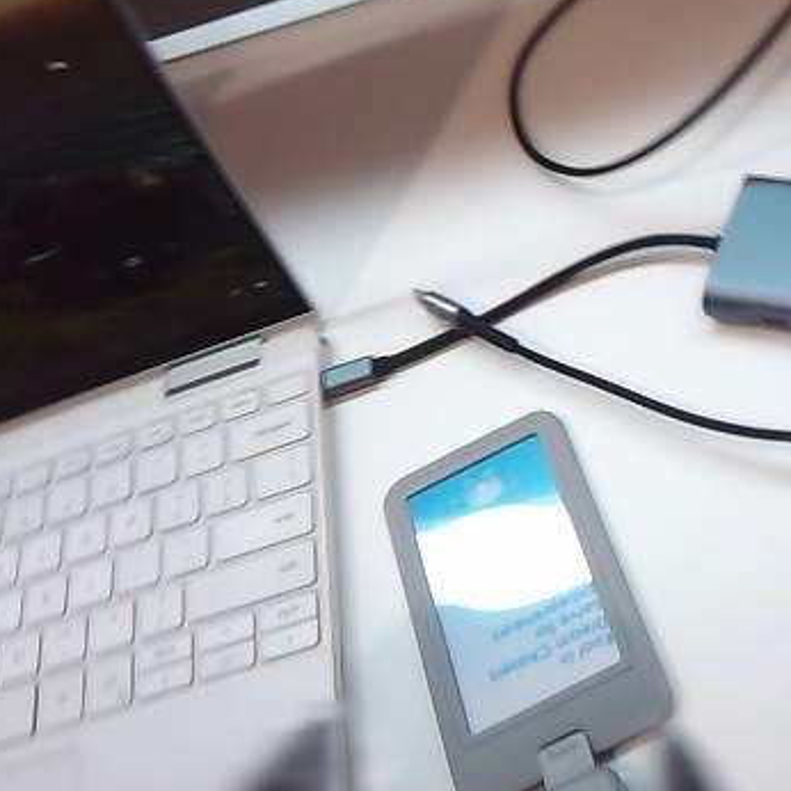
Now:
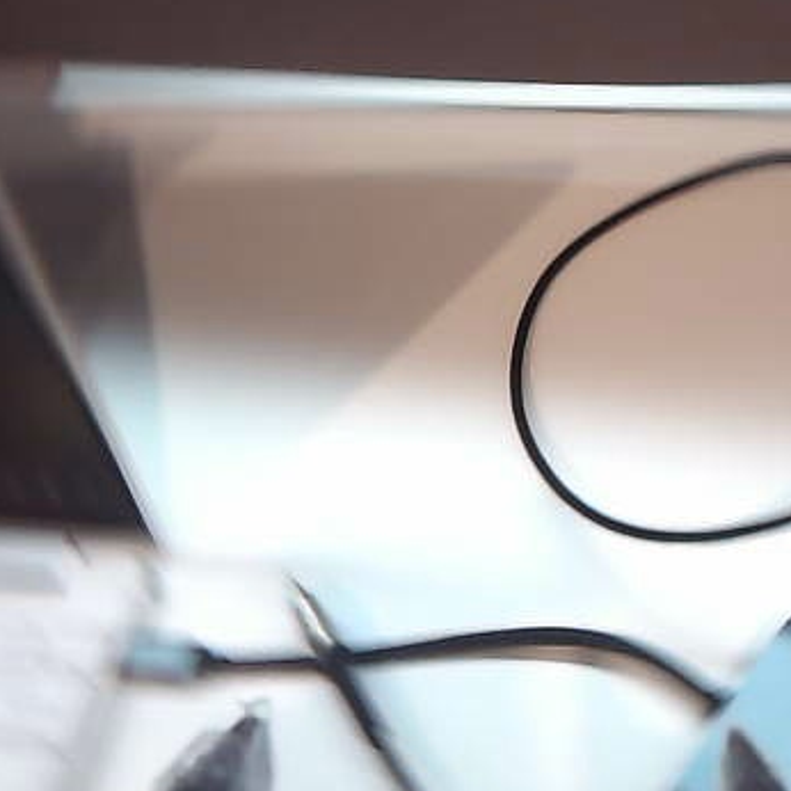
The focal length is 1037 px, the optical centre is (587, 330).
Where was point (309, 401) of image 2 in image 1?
[382, 202]
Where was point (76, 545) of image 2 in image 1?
[260, 333]
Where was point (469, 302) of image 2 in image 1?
[469, 105]
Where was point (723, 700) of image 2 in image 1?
[718, 239]
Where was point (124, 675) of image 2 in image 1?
[325, 394]
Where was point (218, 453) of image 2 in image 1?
[332, 254]
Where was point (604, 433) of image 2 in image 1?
[593, 142]
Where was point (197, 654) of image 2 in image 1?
[370, 361]
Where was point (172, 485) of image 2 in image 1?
[309, 283]
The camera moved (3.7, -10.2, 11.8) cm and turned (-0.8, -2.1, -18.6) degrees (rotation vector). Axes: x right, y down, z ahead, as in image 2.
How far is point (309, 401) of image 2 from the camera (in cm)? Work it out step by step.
Same point in image 1: (382, 202)
Lens distortion: small
Corrected for the turn = (382, 202) rotated by (0.8, 2.1, 18.6) degrees = (474, 136)
Shift in y = 136 − 401 = -265 px
Pixels from centre = 136 − 330 = -194 px
Depth = (focal length × move down − pixels from centre × move ahead) ÷ shift = (1037 × (-10.2) − (-194) × 11.8) ÷ (-265) = (-10577.4 − (-2289.2)) ÷ (-265) = -8288.2 ÷ (-265) = 31.3 cm
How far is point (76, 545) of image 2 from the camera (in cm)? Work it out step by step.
Same point in image 1: (260, 333)
Lens distortion: small
Corrected for the turn = (260, 333) rotated by (0.8, 2.1, 18.6) degrees = (319, 221)
Shift in y = 221 − 545 = -324 px
Pixels from centre = 221 − 330 = -109 px
Depth = (focal length × move down − pixels from centre × move ahead) ÷ shift = (1037 × (-10.2) − (-109) × 11.8) ÷ (-324) = (-10577.4 − (-1286.2)) ÷ (-324) = -9291.2 ÷ (-324) = 28.7 cm
